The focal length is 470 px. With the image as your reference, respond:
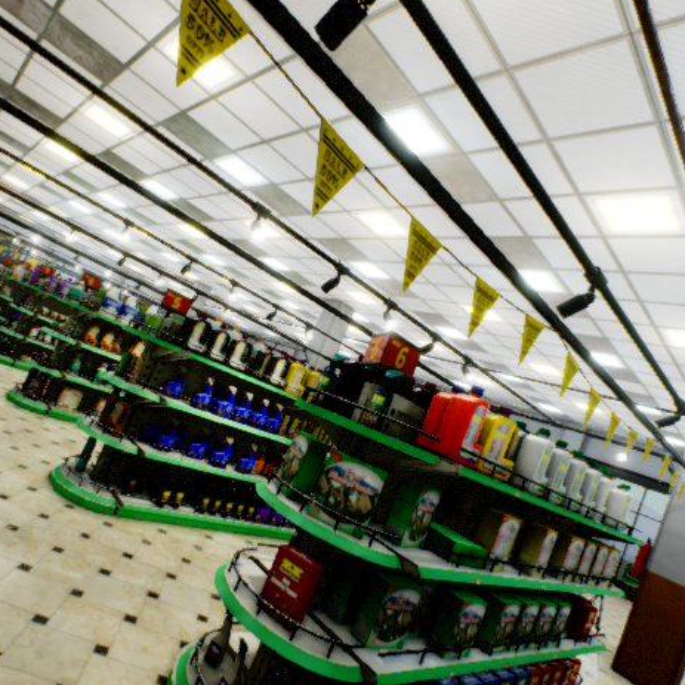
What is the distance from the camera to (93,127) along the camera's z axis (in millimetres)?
8381

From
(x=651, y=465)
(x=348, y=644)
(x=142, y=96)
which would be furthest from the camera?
(x=651, y=465)

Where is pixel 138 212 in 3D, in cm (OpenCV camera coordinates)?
(-583, -369, 1310)

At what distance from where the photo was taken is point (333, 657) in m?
2.44

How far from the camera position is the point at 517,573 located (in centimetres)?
362

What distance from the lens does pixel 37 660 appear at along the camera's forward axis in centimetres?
245

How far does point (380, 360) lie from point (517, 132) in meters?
3.09

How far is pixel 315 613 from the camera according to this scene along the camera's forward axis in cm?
285

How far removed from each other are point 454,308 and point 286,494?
839 centimetres

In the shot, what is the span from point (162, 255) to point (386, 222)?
13.2 m

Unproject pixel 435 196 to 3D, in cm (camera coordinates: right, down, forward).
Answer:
(37, -59, 198)

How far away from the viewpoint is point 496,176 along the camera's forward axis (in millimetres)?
5472

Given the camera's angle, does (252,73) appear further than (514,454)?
Yes

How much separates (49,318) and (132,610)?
9.92 meters

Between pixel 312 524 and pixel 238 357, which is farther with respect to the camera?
pixel 238 357

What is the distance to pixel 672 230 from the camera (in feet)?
17.3

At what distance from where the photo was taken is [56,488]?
474 cm

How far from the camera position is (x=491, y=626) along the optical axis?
137 inches

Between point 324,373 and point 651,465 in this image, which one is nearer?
point 324,373

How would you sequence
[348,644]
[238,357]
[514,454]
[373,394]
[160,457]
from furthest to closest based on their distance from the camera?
1. [238,357]
2. [160,457]
3. [514,454]
4. [373,394]
5. [348,644]

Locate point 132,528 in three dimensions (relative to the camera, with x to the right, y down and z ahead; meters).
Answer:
(-2.20, 1.95, 4.68)

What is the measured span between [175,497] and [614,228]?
5874 mm

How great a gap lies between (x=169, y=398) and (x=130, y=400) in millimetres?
487
